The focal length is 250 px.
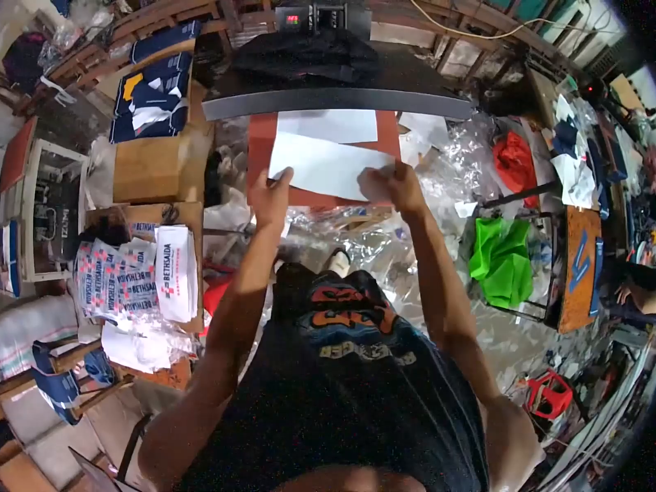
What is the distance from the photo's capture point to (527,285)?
4.314 feet

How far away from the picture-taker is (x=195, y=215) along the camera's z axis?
0.647 meters

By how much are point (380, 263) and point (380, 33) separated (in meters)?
1.646

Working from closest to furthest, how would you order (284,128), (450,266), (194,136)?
1. (450,266)
2. (284,128)
3. (194,136)

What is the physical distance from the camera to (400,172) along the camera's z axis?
1.484 ft

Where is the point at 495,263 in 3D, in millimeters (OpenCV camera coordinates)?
(1048, 117, 1311)

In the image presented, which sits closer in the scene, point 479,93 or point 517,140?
point 517,140

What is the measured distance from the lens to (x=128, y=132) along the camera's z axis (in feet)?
2.403

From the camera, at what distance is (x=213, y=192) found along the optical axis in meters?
1.254

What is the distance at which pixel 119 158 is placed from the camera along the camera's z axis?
76.2cm

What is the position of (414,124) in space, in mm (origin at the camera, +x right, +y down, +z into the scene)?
(563, -755, 1395)

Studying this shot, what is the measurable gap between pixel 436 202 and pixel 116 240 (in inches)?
64.16

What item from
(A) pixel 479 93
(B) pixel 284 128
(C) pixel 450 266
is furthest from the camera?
(A) pixel 479 93

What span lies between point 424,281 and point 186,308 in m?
0.620

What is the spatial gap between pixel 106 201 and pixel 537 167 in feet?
9.604

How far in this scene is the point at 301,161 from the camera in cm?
48.2

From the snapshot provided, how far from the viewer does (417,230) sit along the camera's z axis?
1.424 ft

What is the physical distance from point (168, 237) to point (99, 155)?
1.559 meters

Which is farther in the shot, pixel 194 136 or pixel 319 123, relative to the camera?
pixel 194 136

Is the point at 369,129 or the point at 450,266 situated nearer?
the point at 450,266

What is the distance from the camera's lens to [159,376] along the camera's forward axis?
25.77 inches

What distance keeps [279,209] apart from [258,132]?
0.280m

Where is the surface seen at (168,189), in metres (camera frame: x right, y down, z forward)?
(-0.621, -0.223, 0.824)
